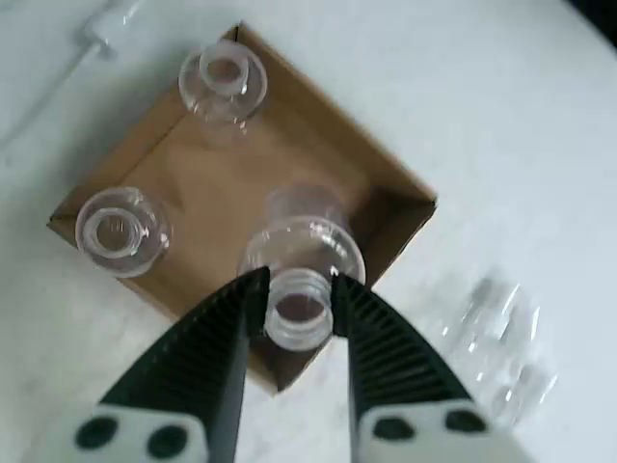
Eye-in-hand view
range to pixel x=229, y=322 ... 4 inches
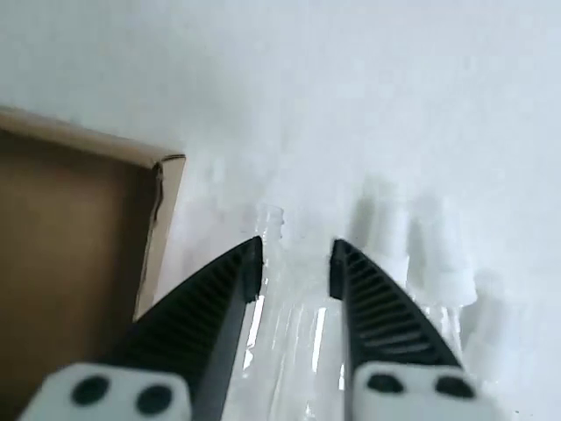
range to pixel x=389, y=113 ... 8 inches
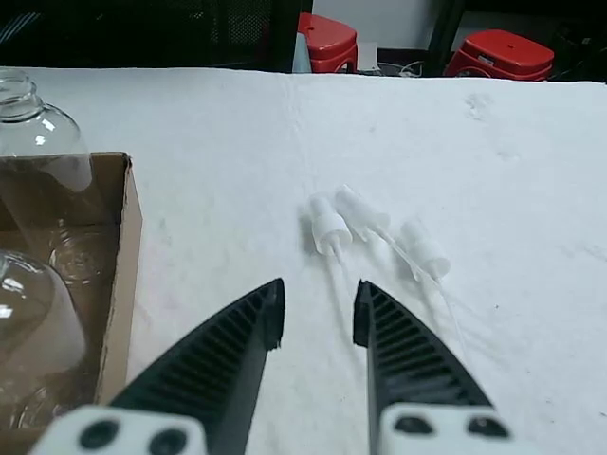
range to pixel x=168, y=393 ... 3 inches
